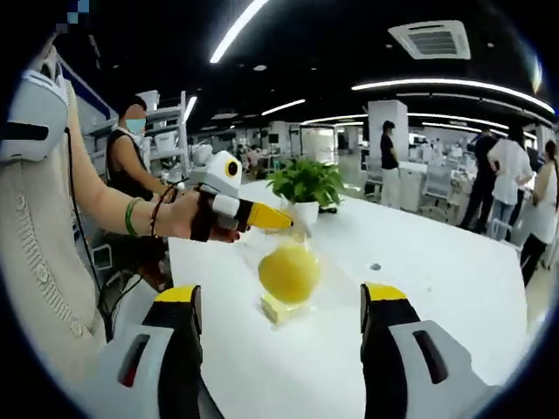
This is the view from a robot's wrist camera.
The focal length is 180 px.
Q: Quick check: width of the potted plant?
[a] 28.7cm
[b] 8.6cm
[c] 15.7cm
[d] 52.5cm
A: [a]
Q: If you measured straight from the yellow silicone sample at (289, 271) to the potted plant at (306, 183) with a ruler, what would you get?
[a] 65.2cm
[b] 36.0cm
A: [a]
Q: Is it the yellow silicone sample or the potted plant that's farther from the camera?
[a] the yellow silicone sample
[b] the potted plant
A: [b]
